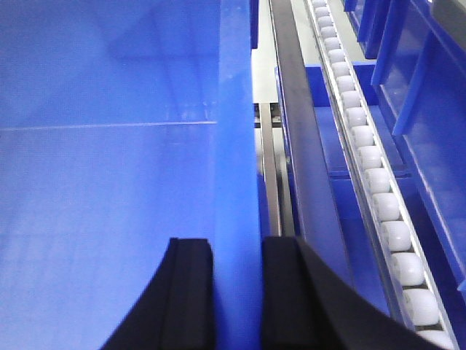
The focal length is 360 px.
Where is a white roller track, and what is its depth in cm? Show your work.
Pixel: (371, 175)
Edges: (356, 184), (391, 170)
Size in the image = √((391 − 356)² + (184 − 170)²) = 38 px
Real size ≈ 4.2 cm
Depth = focal length × real size ÷ size in the image = 360 × 4.2 ÷ 38 = 39.8 cm
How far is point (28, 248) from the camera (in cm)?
28.8
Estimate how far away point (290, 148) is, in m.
0.381
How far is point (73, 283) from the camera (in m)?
0.265
